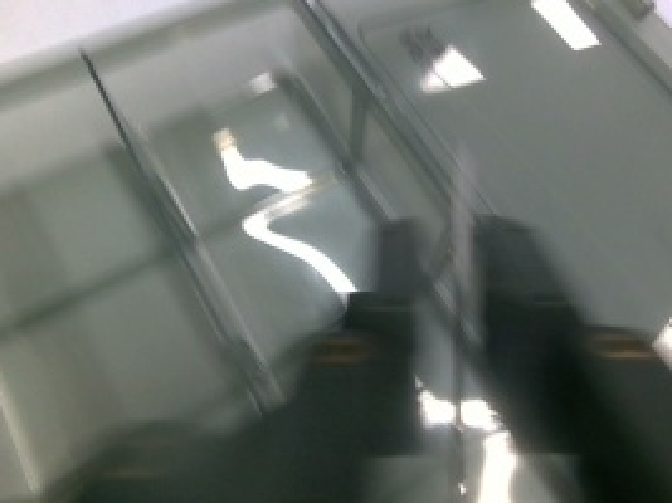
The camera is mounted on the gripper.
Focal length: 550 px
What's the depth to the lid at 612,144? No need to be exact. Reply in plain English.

The lid at 612,144 has a depth from the camera of 19 cm.

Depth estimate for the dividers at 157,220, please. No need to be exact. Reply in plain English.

Seen from the camera, the dividers at 157,220 lies at a depth of 18 cm.

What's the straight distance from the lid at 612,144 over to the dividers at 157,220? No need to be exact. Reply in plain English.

As the crow flies, the lid at 612,144 to the dividers at 157,220 is 16 cm.

